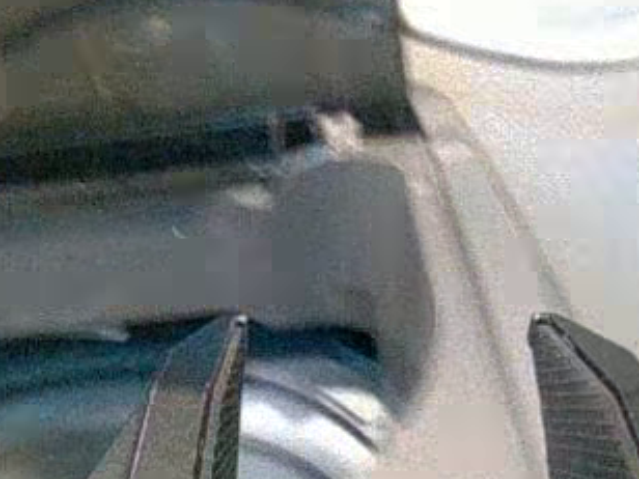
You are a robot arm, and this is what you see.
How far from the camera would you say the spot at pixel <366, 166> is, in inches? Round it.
15
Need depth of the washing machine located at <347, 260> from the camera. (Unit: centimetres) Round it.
40
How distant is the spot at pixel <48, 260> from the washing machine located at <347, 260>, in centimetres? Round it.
15
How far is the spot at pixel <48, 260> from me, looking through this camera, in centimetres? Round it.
43
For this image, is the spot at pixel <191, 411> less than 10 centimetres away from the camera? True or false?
true
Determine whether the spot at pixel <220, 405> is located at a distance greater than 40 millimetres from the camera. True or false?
true
